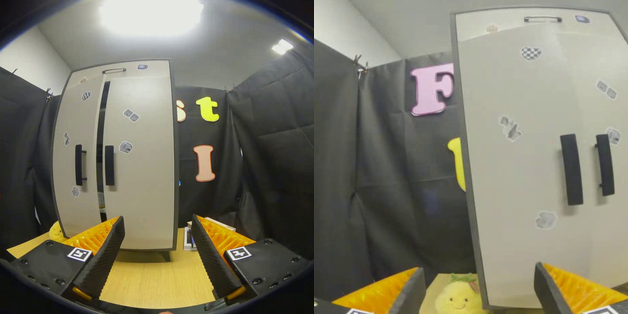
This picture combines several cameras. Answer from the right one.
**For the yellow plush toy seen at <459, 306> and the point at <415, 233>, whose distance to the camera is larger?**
The point at <415, 233> is deeper.

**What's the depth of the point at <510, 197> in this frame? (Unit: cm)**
Its depth is about 45.0 centimetres.

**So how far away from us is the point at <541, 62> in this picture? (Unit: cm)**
Roughly 47.7 centimetres.

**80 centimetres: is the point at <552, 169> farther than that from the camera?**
Nope

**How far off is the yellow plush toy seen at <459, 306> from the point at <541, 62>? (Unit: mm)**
Close to 915 millimetres.

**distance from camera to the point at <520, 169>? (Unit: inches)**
17.8 inches from the camera.

